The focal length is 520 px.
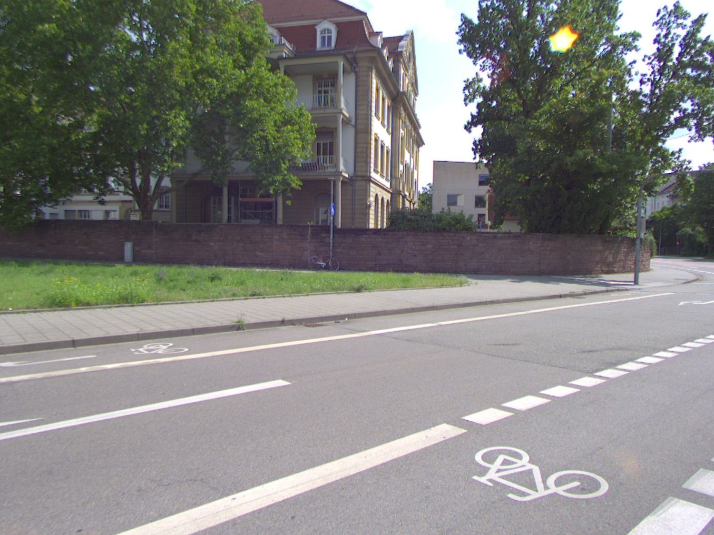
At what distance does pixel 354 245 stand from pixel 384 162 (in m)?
20.9

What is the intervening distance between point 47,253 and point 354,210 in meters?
20.9

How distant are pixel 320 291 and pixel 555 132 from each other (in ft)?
72.8

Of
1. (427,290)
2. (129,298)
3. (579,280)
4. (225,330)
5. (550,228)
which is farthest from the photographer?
(550,228)

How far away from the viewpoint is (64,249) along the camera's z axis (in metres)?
30.9

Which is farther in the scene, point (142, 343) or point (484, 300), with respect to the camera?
point (484, 300)

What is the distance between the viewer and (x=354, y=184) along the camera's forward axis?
39674 mm

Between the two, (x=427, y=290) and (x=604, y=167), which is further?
(x=604, y=167)

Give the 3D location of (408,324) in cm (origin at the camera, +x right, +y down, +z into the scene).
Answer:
(105, 114, 1103)

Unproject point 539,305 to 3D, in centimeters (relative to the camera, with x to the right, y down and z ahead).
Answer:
(521, 103, 1534)

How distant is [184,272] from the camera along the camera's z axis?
2086 centimetres

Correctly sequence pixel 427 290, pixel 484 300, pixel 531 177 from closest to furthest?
pixel 484 300 < pixel 427 290 < pixel 531 177

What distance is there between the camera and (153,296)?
12006 mm

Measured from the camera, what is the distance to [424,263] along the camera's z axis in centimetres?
2796

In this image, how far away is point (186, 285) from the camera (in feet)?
49.4

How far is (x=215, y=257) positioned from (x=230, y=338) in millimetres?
20448

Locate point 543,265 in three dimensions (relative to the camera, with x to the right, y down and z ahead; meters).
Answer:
(10.44, -0.11, 30.02)

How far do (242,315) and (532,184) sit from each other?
25508mm

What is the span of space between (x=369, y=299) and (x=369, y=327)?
368cm

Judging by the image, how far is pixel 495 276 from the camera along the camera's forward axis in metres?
26.2

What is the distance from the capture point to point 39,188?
31.6 m

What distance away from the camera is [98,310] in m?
10.5

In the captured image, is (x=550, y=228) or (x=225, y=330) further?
(x=550, y=228)
